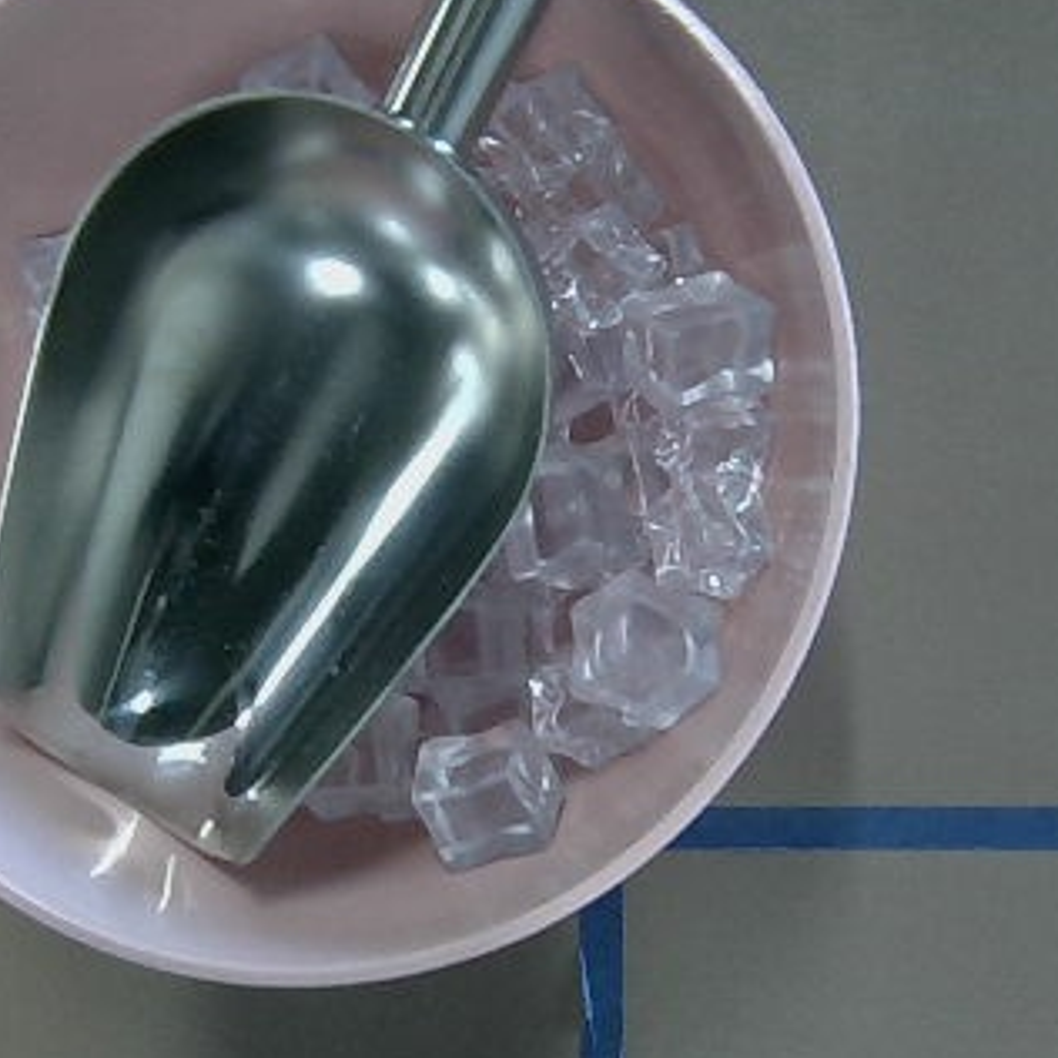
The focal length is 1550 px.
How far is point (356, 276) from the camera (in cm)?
27.6
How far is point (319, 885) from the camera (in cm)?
31.9
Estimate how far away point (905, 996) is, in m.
0.354
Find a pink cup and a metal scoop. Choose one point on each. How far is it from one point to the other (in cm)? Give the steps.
Pink cup: at (142, 15), depth ~ 30.6 cm
Metal scoop: at (286, 413), depth ~ 28.6 cm
Difference across the image ~ 8.7 cm
Depth difference = 30.6 - 28.6 = 2.0 cm
Straight-line distance = sqrt(difference across the image**2 + depth difference**2) = sqrt(8.7**2 + 2.0**2) = 8.9 cm
